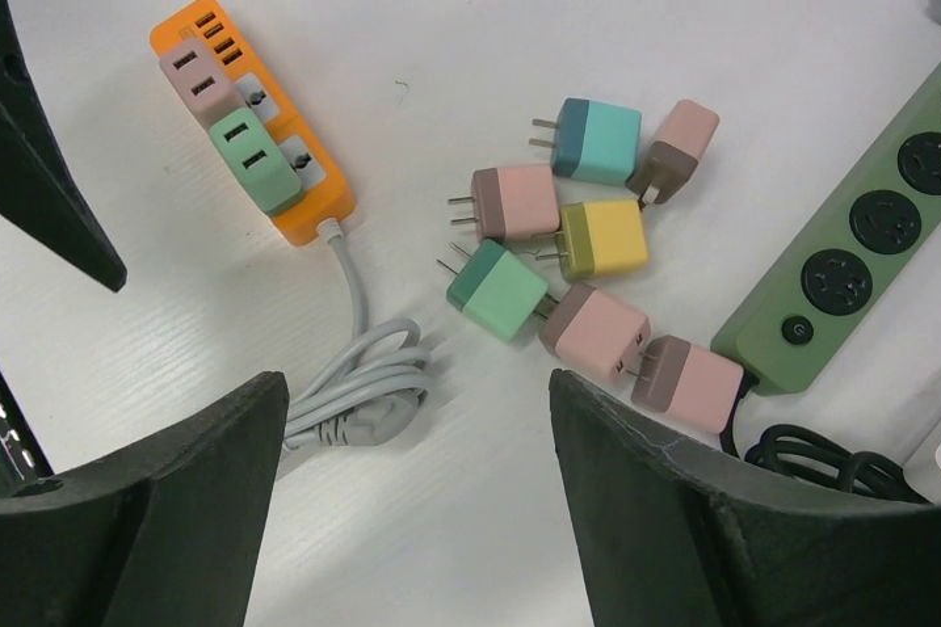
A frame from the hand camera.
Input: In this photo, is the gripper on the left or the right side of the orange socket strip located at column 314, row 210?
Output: right
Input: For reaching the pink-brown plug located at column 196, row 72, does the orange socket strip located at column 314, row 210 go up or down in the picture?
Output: up
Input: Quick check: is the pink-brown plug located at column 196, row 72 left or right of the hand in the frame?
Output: left
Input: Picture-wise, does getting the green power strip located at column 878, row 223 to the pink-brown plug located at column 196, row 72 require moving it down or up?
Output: up
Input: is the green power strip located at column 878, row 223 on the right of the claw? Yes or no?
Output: yes
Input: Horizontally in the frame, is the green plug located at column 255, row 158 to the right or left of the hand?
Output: left
